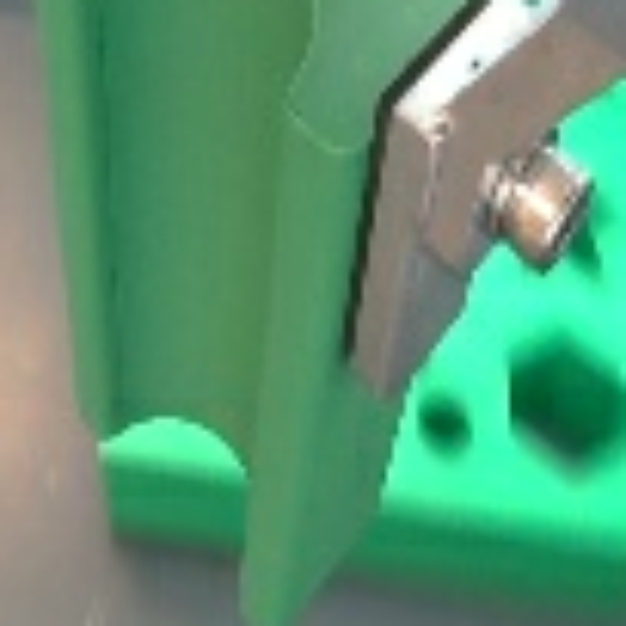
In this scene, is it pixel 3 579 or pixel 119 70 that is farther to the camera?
pixel 3 579

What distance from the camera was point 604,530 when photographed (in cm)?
38.2

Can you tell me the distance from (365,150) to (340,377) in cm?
3.4

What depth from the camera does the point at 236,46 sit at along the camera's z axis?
0.143m

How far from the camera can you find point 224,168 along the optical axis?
15.6 cm

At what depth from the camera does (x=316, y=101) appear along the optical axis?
114 mm

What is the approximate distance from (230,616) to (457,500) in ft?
0.332

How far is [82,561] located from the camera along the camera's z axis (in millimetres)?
403

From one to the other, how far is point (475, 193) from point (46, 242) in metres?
0.402

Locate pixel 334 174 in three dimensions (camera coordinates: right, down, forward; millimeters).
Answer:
(2, -12, 112)

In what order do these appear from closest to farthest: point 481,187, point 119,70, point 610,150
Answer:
point 481,187 → point 119,70 → point 610,150

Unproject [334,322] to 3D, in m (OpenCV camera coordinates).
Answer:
(0.003, 0.001, 0.129)

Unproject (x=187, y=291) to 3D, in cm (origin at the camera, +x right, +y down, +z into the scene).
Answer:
(-2.3, -0.3, 17.5)

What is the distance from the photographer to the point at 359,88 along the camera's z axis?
0.379 ft

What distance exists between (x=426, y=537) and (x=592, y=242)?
133 mm

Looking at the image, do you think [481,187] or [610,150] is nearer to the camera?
[481,187]

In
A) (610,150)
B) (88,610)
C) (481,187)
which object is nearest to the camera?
(481,187)

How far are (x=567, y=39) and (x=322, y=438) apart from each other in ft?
0.204

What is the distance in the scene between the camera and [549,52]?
100 millimetres

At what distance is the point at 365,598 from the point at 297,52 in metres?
0.301

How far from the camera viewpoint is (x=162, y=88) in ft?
0.498

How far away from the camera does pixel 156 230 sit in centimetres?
16.8
